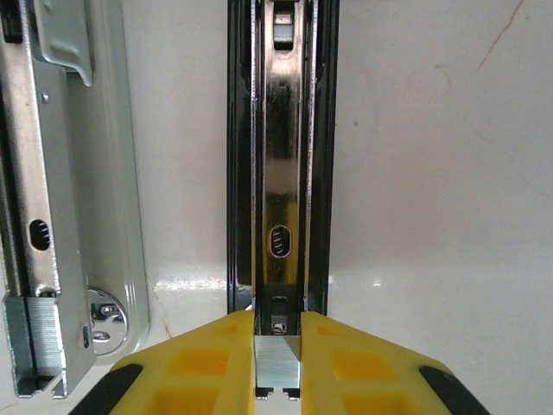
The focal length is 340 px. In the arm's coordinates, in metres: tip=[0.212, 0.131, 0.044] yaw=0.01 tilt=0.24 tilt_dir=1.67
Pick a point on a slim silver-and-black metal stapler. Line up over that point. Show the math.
Slim silver-and-black metal stapler: pixel (281, 174)
Where the gripper would land: (280, 315)
Gap right in the image: about 0.000 m
Gap up in the image: about 0.041 m
Image right, in the arm's axes = (cos(yaw), sin(yaw)) = (cos(0.01), sin(0.01)) = (1.000, 0.010)
Image up, in the arm's axes = (-sin(yaw), cos(yaw)) = (-0.010, 1.000)
Move = gap right * image right + gap up * image up = 0.000 * (1.000, 0.010) + 0.041 * (-0.010, 1.000) = (0.000, 0.041) m
New position = tip + move = (0.212, 0.131) + (0.000, 0.041) = (0.212, 0.172) m
Distance to move = sqrt(0.000^2 + 0.041^2) = 0.041 m
Lined up before the move (within 0.02 m)? 0.041 >= 0.02, so no
